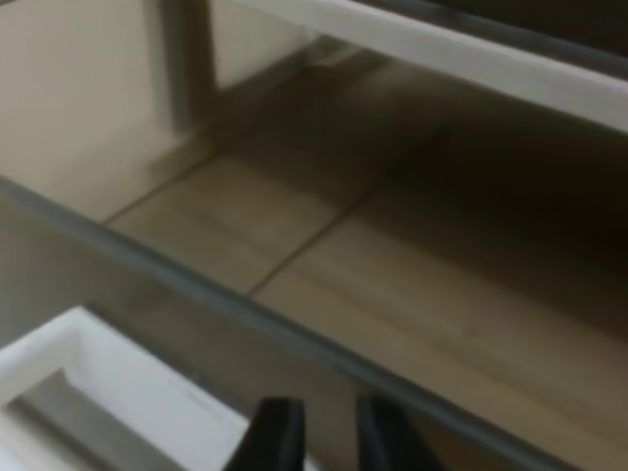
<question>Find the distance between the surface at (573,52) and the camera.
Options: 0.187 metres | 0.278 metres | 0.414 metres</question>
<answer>0.187 metres</answer>
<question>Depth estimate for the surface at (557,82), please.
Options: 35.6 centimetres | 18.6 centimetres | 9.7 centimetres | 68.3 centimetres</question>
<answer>18.6 centimetres</answer>
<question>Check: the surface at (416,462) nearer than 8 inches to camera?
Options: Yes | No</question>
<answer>Yes</answer>
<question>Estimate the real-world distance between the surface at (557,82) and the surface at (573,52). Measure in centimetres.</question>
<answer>0.9 centimetres</answer>
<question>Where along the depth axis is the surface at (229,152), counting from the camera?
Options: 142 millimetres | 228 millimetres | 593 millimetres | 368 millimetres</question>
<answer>368 millimetres</answer>
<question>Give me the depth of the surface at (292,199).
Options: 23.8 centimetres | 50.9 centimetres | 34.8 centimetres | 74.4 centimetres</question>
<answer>34.8 centimetres</answer>
